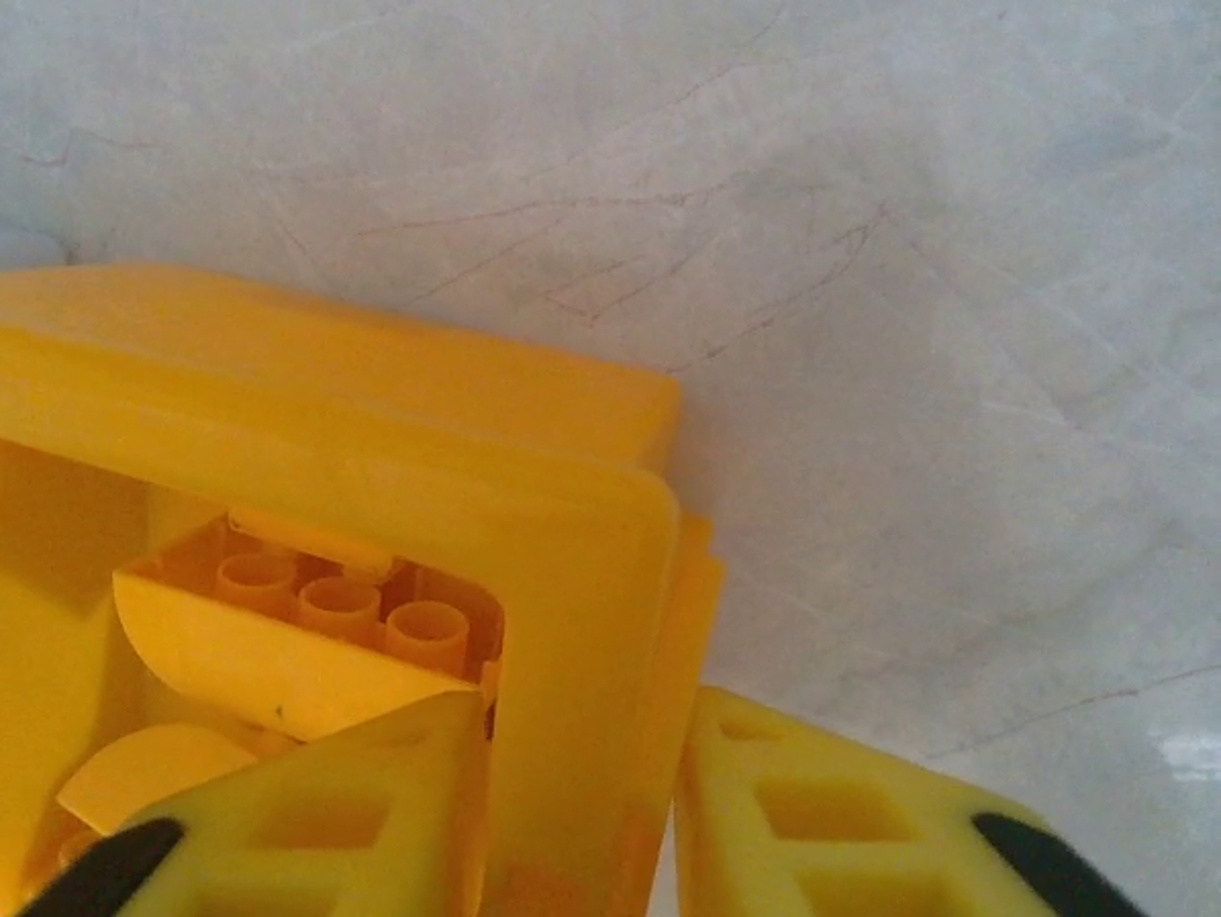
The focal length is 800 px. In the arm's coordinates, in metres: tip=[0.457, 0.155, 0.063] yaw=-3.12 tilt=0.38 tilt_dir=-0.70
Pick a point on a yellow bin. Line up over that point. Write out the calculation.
Yellow bin: at (568, 550)
Going straight down, the gripper lands at: (570, 732)
Error right in the picture ≈ 0.006 m
Error up in the picture ≈ 0.029 m
Picture right, in the arm's axes = (cos(yaw), sin(yaw)) = (cos(-3.12), sin(-3.12)) = (-1.000, -0.022)
Picture up, in the arm's axes = (-sin(yaw), cos(yaw)) = (0.022, -1.000)
Move = error right × picture right + error up × picture up = 0.006 × (-1.000, -0.022) + 0.029 × (0.022, -1.000) = (-0.005, -0.029) m
Target = tip + move = (0.457, 0.155) + (-0.005, -0.029) = (0.452, 0.126) m
Distance to move = √((-0.005)² + (-0.029)²) = 0.029 m
Already lined up (within 0.02 m)? 0.029 ≥ 0.02, so no
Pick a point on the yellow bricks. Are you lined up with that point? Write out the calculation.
Yellow bricks: at (333, 621)
Going straight down, the gripper lands at: (570, 732)
Error right in the picture ≈ -0.042 m
Error up in the picture ≈ 0.001 m
Picture right, in the arm's axes = (cos(yaw), sin(yaw)) = (cos(-3.12), sin(-3.12)) = (-1.000, -0.022)
Picture up, in the arm's axes = (-sin(yaw), cos(yaw)) = (0.022, -1.000)
Move = error right × picture right + error up × picture up = -0.042 × (-1.000, -0.022) + 0.001 × (0.022, -1.000) = (0.042, 0.000) m
Target = tip + move = (0.457, 0.155) + (0.042, 0.000) = (0.499, 0.155) m
Distance to move = √(0.042² + 0.000²) = 0.042 m
Lined up (within 0.02 m)? 0.042 ≥ 0.02, so no
